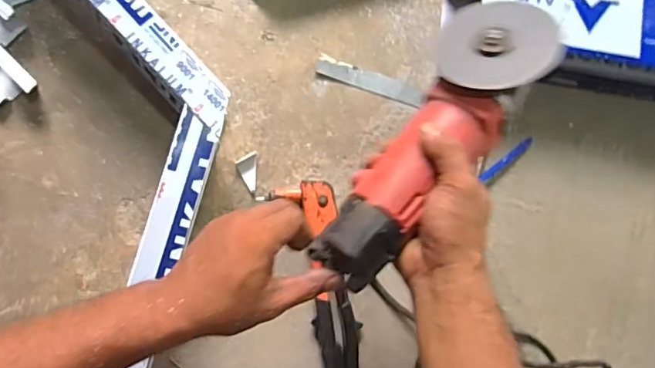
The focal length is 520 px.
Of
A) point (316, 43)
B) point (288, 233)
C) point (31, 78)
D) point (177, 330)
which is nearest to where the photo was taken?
point (177, 330)

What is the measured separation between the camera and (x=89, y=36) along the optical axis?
0.66 meters

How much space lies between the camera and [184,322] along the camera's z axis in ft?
1.20

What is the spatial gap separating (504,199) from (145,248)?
0.47 metres

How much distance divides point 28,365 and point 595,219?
693 mm

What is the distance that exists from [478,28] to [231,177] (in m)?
0.35

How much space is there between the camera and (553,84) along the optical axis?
29.42 inches

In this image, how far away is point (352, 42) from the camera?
72.0 cm

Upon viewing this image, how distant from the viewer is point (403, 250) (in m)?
0.43

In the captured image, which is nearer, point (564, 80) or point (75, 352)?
point (75, 352)

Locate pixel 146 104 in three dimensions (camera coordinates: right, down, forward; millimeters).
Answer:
(-240, -105, 654)

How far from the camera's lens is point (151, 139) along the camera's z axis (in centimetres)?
65.1

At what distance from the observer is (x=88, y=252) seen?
61.7 cm

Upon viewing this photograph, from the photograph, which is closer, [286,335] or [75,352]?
[75,352]

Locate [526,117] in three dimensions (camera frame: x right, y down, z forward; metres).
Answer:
(0.260, -0.090, 0.747)

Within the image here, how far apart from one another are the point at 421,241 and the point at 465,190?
51 millimetres

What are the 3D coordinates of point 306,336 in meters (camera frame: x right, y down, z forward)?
(-0.030, 0.188, 0.651)

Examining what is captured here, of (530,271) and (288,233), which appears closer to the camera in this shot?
(288,233)

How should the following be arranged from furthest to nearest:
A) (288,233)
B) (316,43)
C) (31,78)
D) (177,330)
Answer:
1. (316,43)
2. (31,78)
3. (288,233)
4. (177,330)

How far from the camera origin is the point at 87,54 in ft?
2.13

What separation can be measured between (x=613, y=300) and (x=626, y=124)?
23.3 centimetres

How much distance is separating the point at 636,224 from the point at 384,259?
0.48 meters

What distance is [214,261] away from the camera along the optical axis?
38.3 cm
